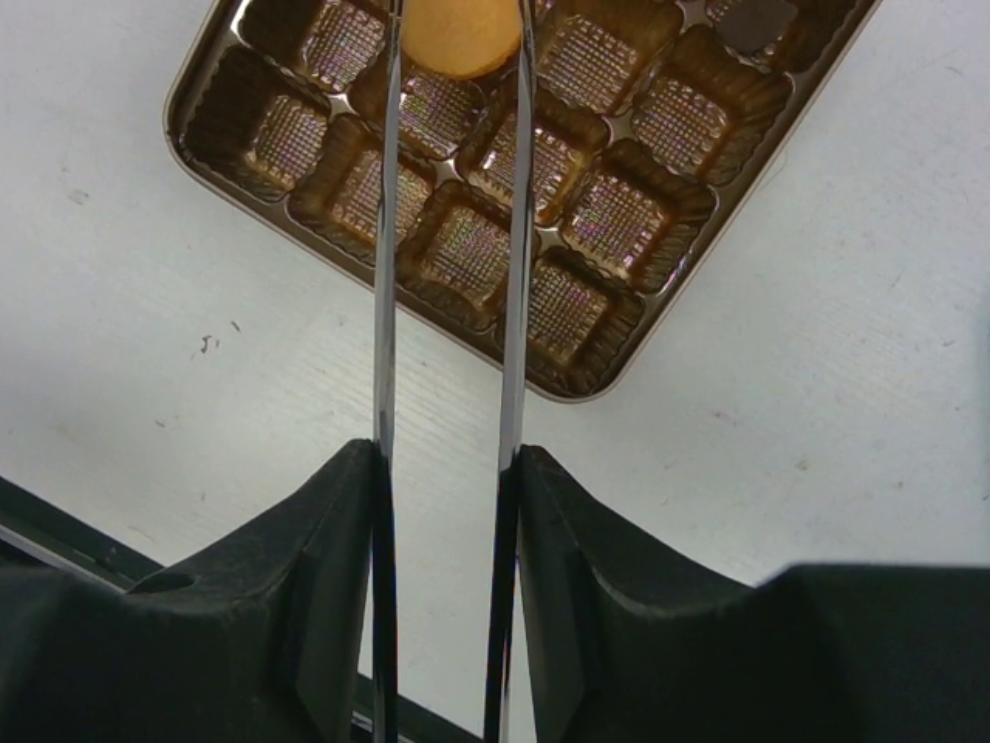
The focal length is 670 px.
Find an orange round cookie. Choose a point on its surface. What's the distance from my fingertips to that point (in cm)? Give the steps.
Where the fingertips would meet: at (442, 453), depth: about 14.9 cm
Orange round cookie: at (461, 34), depth: about 16.1 cm
Ahead = object depth - fingertip depth = 16.1 - 14.9 = 1.2 cm
Right of the fingertips: about 0.4 cm
Down from the fingertips: about -9.9 cm
Distance = sqrt(ahead^2 + right^2 + down^2) = sqrt(1.2^2 + 0.4^2 + (-9.9)^2) = 10.0 cm
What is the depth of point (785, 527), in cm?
30.0
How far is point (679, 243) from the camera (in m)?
0.253
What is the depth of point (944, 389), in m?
0.284
